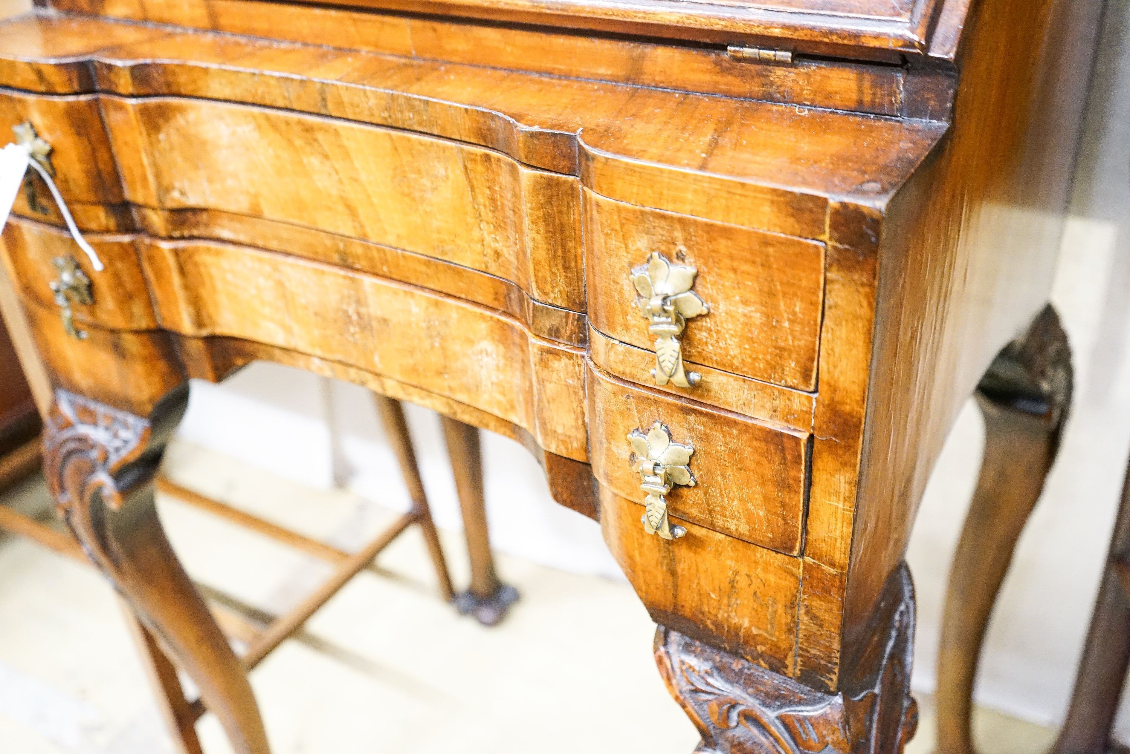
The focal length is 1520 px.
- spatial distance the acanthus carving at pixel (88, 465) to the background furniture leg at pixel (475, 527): 51.5 centimetres
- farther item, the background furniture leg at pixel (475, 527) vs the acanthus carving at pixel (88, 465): The background furniture leg
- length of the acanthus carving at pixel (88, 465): 12.2 centimetres
